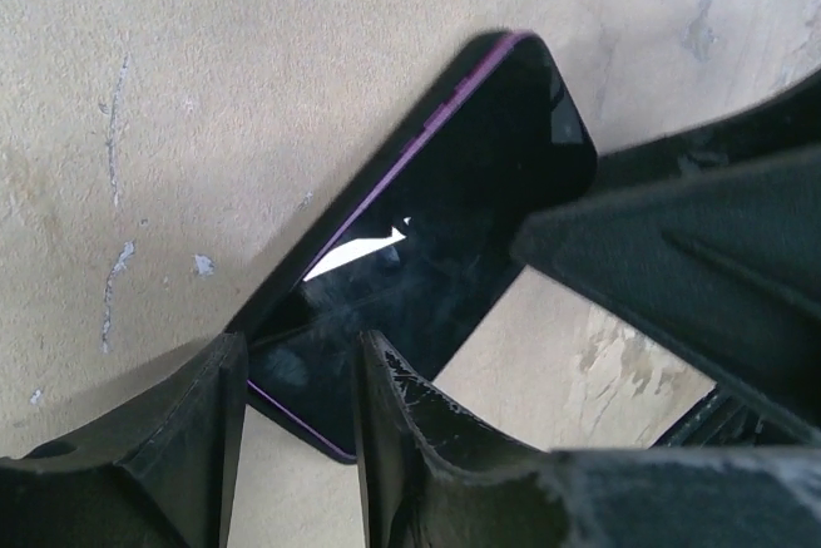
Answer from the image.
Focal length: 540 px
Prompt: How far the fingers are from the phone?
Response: around 2.0 inches

